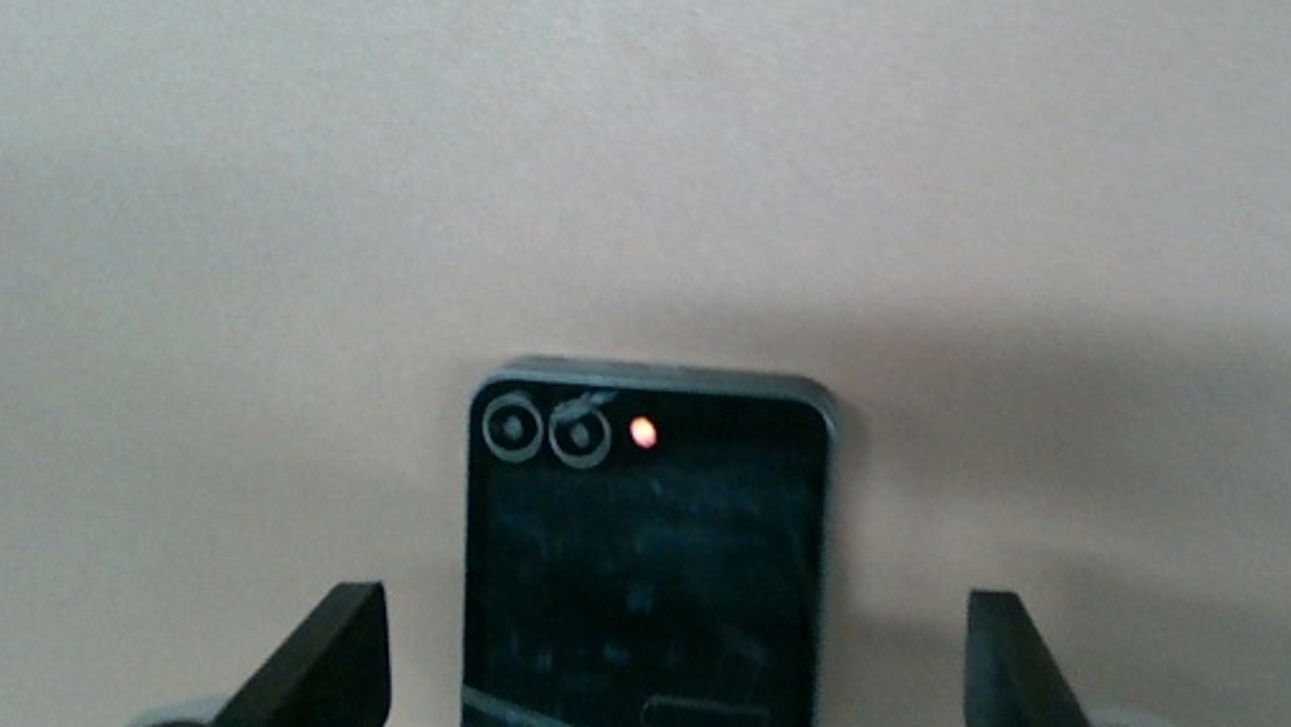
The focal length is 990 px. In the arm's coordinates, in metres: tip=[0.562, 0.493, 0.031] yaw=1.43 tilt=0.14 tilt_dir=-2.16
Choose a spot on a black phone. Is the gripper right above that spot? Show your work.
Black phone: pixel (646, 499)
Where the gripper would land: (704, 572)
Gap right in the picture ≈ -0.010 m
Gap up in the picture ≈ 0.014 m
Picture right, in the arm's axes = (cos(yaw), sin(yaw)) = (cos(1.43), sin(1.43)) = (0.140, 0.990)
Picture up, in the arm's axes = (-sin(yaw), cos(yaw)) = (-0.990, 0.140)
Move = gap right × picture right + gap up × picture up = -0.010 × (0.140, 0.990) + 0.014 × (-0.990, 0.140) = (-0.015, -0.008) m
Goal = tip + move = (0.562, 0.493) + (-0.015, -0.008) = (0.547, 0.485) m
Distance to move = √((-0.015)² + (-0.008)²) = 0.017 m
Lined up (within 0.02 m)? 0.017 < 0.02, so yes
